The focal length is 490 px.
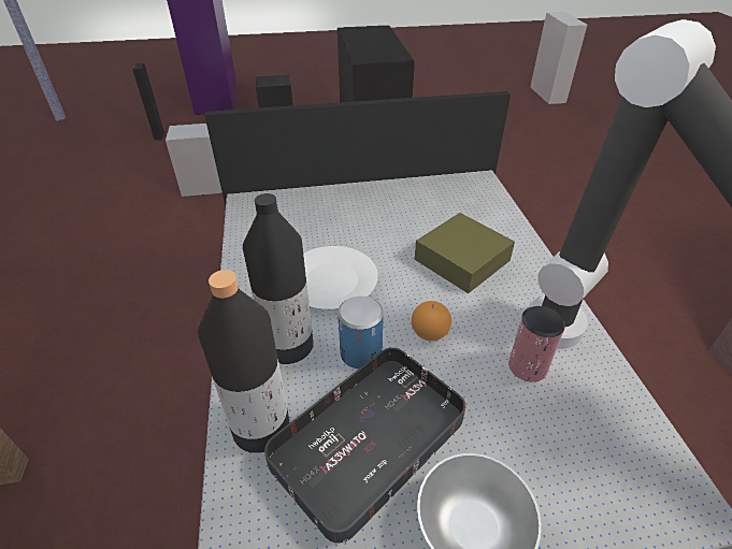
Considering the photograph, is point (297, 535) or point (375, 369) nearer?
point (297, 535)

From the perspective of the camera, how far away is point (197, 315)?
192.4 centimetres

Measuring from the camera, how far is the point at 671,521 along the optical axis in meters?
0.664

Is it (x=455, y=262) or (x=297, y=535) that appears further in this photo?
(x=455, y=262)

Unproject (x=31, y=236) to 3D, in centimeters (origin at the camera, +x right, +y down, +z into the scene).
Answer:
(-154.6, -17.4, 229.3)

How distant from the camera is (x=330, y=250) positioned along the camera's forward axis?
1064mm

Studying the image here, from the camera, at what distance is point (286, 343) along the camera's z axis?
0.822 m

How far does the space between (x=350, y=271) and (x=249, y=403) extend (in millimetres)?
432

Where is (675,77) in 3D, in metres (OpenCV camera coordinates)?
(0.347, -0.221, 0.543)

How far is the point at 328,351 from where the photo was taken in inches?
34.59

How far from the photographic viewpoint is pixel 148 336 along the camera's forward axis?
72.63 inches

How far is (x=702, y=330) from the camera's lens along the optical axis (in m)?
1.856

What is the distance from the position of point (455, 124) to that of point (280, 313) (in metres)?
0.728

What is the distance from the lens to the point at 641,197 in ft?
8.292

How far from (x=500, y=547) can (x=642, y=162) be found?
533 millimetres

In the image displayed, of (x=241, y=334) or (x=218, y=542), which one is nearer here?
(x=241, y=334)

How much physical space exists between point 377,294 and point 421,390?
9.30 inches
